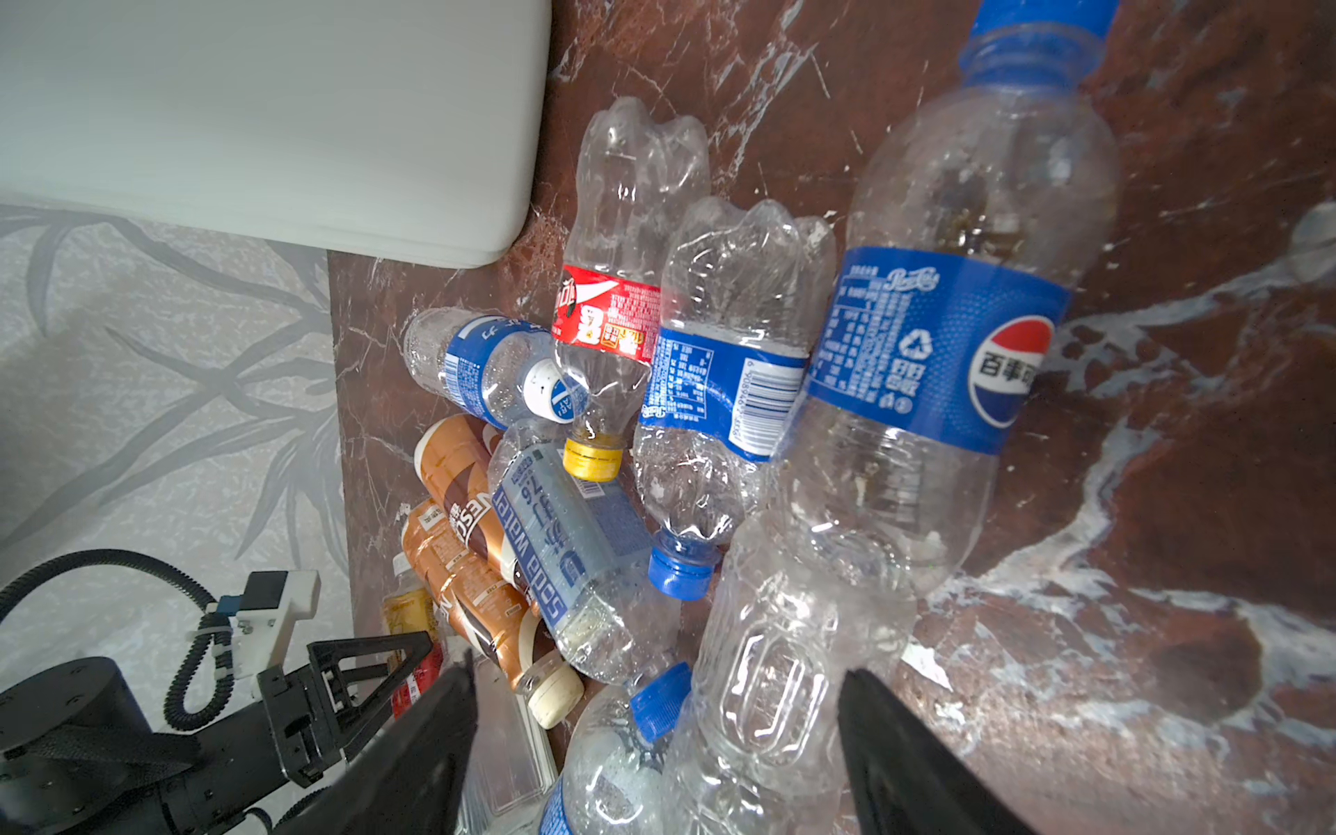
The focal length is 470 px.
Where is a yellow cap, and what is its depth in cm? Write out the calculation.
Pixel: (591, 462)
Opposite edges: (564, 457), (619, 468)
Apparent size = √((619 - 564)² + (468 - 457)²) = 56 px
Physical size ≈ 2.8 cm
Distance from the camera = focal length × physical size / apparent size = 470 × 2.8 / 56 = 23.5 cm
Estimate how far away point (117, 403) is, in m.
0.571
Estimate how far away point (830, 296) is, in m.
0.172
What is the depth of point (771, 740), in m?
0.148
